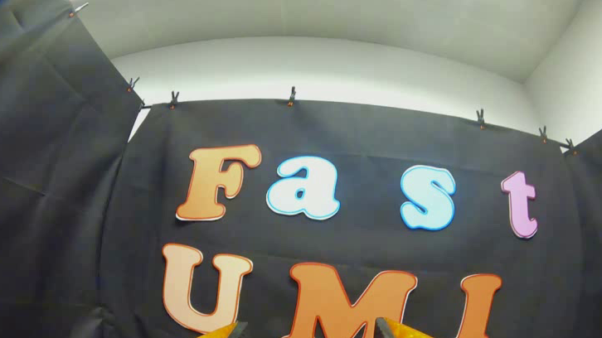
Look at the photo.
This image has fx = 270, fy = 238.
| the spot at pixel 115,161 vs the spot at pixel 370,330 closest | the spot at pixel 370,330 |
| d(the spot at pixel 349,166, the spot at pixel 115,161) | 0.754 metres |
| estimated depth of the spot at pixel 412,263 | 0.449 metres |
| the spot at pixel 410,237 camera depth | 0.477 metres |
| the spot at pixel 349,166 vs the spot at pixel 468,86 nearer | the spot at pixel 349,166 |
| the spot at pixel 267,176 depth (from camera) | 0.631 metres |
